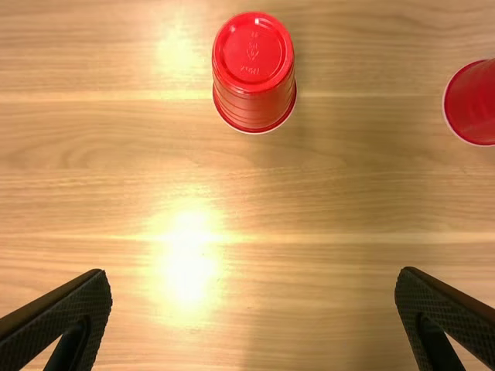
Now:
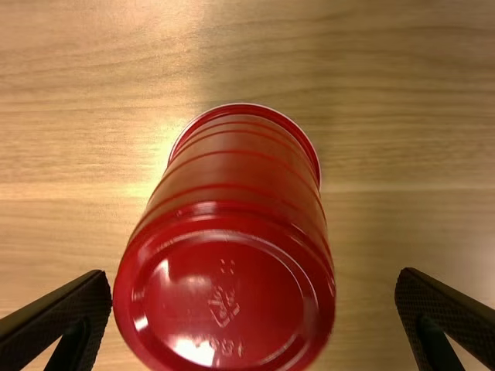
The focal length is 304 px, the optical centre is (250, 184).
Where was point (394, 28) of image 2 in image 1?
[328, 14]
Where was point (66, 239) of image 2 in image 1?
[149, 126]
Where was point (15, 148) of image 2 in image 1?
[133, 70]
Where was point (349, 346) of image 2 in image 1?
[323, 209]
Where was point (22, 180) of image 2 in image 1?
[132, 88]
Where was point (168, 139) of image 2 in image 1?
hidden
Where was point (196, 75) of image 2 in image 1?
hidden
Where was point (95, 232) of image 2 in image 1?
[167, 120]
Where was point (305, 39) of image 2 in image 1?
[286, 18]
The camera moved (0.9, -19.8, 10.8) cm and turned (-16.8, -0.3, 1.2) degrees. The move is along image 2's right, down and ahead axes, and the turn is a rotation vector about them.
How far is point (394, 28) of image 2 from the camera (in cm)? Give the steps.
Match in image 1: (328, 14)
Lens distortion: small
Without the rotation = (328, 14) rotated by (16.8, 0.3, -1.2) degrees = (344, -134)
Disparity in y = -134 - 28 = -162 px
Pixels from centre = -134 - 184 = -318 px
Depth = (focal length * move down - pixels from centre * move ahead) / disparity = (304 * (-19.8) - (-318) * 10.8) / (-162) = (-6019.2 - (-3434.4)) / (-162) = -2584.8 / (-162) = 16.0 cm
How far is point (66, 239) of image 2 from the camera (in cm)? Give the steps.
Match in image 1: (149, 126)
Lens distortion: small
Without the rotation = (149, 126) rotated by (16.8, 0.3, -1.2) degrees = (138, 28)
Disparity in y = 28 - 239 = -211 px
Pixels from centre = 28 - 184 = -156 px
Depth = (focal length * move down - pixels from centre * move ahead) / disparity = (304 * (-19.8) - (-156) * 10.8) / (-211) = (-6019.2 - (-1684.8)) / (-211) = -4334.4 / (-211) = 20.5 cm
